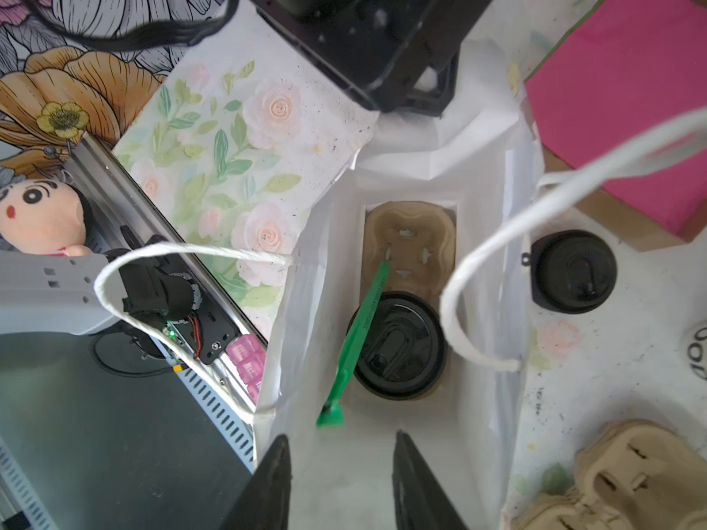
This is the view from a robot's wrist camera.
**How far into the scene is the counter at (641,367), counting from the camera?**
It's about 35.0 centimeters away.

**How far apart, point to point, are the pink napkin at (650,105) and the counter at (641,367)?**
Around 26.6 centimeters.

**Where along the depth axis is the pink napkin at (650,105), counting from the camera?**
About 32.7 centimeters.

